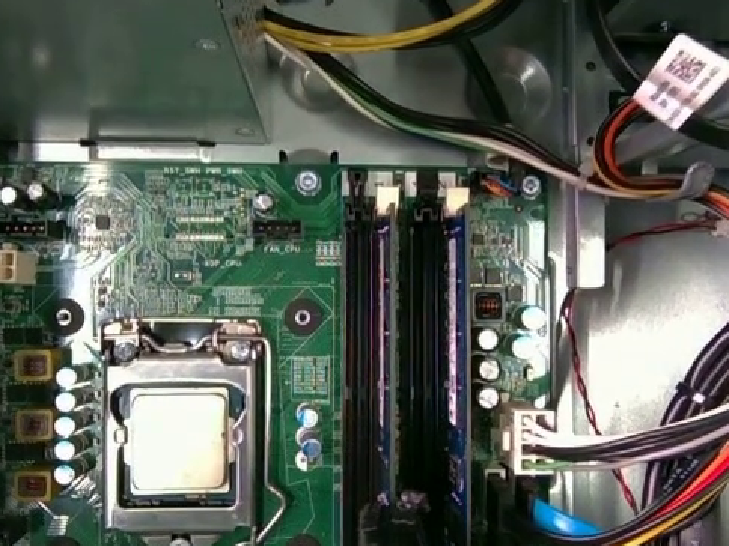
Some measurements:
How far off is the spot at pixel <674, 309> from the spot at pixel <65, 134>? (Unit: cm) Close to 21.8 centimeters.
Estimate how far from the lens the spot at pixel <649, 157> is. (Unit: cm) The camera is 16.9 centimeters from the spot at pixel <649, 157>.
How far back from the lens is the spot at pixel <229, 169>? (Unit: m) 0.192 meters or so.
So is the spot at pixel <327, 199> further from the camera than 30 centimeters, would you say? nope
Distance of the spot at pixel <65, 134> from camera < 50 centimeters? yep
